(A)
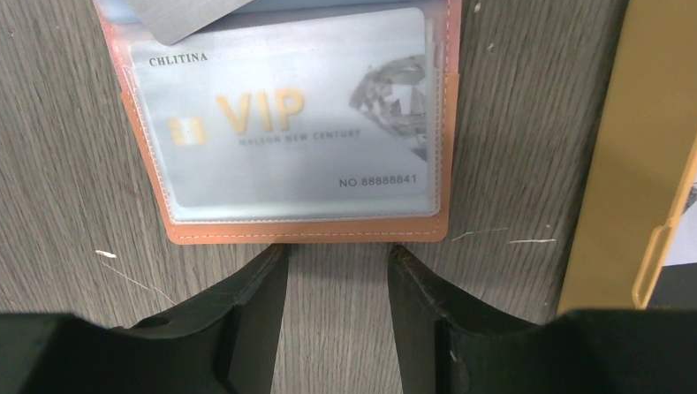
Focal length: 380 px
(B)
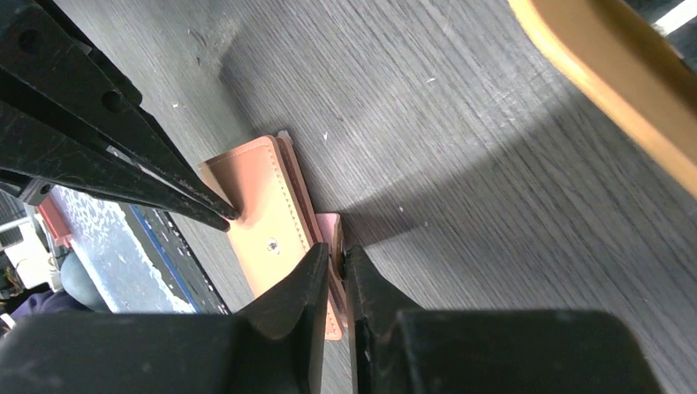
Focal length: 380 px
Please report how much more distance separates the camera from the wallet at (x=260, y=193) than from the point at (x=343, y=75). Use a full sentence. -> Measured from the camera, the wallet at (x=260, y=193) sits behind the point at (x=343, y=75) by 3.8 centimeters.
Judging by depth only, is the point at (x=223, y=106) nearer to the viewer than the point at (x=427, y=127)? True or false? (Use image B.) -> False.
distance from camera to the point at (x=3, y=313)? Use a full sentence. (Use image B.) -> The point at (x=3, y=313) is at a depth of 79.3 centimeters.
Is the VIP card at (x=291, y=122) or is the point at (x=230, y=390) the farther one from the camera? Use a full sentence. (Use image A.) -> Of the VIP card at (x=291, y=122) and the point at (x=230, y=390), the more distant from the viewpoint is the VIP card at (x=291, y=122).
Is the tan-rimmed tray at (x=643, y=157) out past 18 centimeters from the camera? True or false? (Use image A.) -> False.
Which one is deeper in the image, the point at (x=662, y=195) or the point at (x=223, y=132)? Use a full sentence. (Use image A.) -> As for the point at (x=223, y=132) and the point at (x=662, y=195), the farther away is the point at (x=223, y=132).
